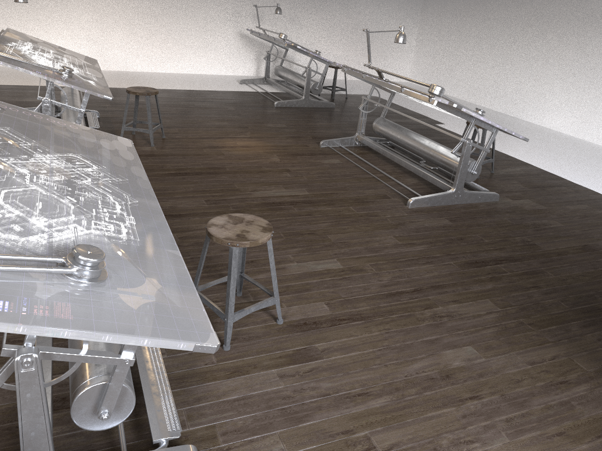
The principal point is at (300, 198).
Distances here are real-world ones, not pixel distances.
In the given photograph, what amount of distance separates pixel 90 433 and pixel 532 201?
165 inches

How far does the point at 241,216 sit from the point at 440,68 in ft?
29.1

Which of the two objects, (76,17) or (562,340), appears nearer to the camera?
(562,340)

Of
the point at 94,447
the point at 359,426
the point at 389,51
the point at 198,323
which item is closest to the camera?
the point at 198,323

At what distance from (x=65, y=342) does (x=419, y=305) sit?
183 cm

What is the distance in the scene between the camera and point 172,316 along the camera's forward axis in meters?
1.50

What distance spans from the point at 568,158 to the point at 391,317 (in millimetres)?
4810

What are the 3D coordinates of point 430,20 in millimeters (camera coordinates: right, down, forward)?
(2644, -3636, 10619)

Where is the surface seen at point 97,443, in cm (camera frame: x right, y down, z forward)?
(-73, 88, 186)

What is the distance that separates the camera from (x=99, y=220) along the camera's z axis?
1.91 m

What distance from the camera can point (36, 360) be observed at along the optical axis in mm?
1419

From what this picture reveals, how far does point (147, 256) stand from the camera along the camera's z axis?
1799 mm

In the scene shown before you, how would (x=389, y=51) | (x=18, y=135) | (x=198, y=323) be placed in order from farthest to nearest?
1. (x=389, y=51)
2. (x=18, y=135)
3. (x=198, y=323)

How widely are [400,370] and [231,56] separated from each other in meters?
8.23

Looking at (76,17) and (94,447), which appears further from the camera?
(76,17)

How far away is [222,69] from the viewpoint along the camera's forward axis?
9.70m

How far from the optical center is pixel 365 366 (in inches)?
94.4

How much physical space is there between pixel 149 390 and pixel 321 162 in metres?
3.50

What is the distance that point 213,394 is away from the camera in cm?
214

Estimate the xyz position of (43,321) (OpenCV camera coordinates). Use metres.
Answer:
(-0.62, 0.30, 1.25)

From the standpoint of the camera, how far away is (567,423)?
7.21ft

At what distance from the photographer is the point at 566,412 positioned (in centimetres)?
225

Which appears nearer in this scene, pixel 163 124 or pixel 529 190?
pixel 529 190
